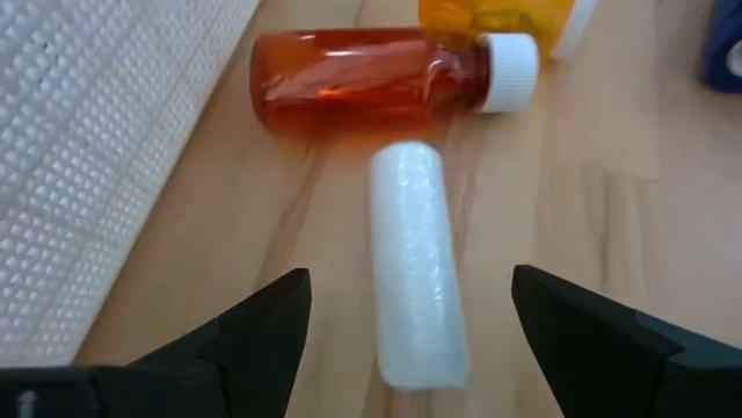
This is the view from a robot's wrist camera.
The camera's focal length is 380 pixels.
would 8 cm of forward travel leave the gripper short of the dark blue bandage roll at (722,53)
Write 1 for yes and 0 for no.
0
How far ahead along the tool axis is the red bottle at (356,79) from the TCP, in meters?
0.051 m forward.
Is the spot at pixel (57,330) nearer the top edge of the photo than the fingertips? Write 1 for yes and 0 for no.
0.
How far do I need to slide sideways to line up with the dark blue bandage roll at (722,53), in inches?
5.1 in right.
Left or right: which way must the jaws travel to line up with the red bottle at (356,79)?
left
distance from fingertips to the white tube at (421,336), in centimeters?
approx 1.7 cm
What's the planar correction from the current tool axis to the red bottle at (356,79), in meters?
0.017 m left, 0.054 m up.
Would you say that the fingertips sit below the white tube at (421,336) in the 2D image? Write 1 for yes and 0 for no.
0.
